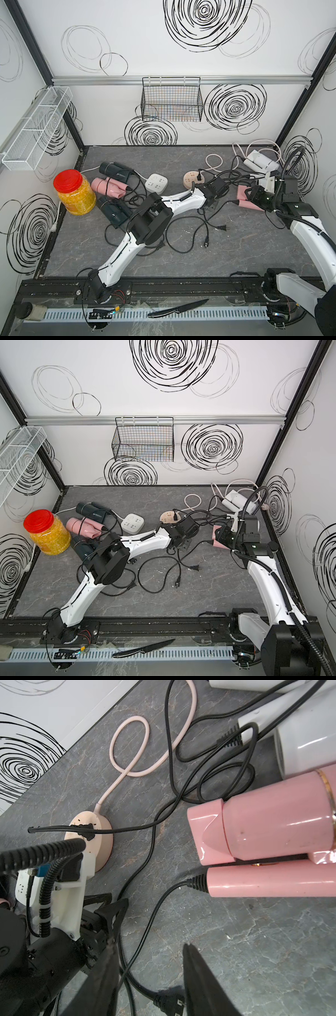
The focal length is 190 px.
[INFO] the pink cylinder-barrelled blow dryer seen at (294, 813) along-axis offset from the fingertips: 88 mm
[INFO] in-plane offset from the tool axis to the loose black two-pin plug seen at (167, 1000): Right by 21 mm and down by 177 mm
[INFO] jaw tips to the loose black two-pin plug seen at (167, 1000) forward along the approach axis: 68 mm
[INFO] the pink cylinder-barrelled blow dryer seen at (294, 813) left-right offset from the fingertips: Right by 117 mm
